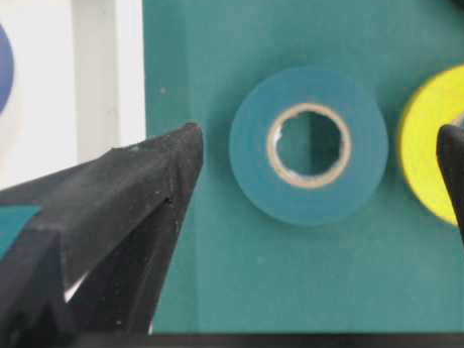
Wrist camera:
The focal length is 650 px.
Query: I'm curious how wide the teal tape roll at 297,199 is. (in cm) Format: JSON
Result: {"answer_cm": 7.2}
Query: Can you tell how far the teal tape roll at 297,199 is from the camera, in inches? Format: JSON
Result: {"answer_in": 11.7}
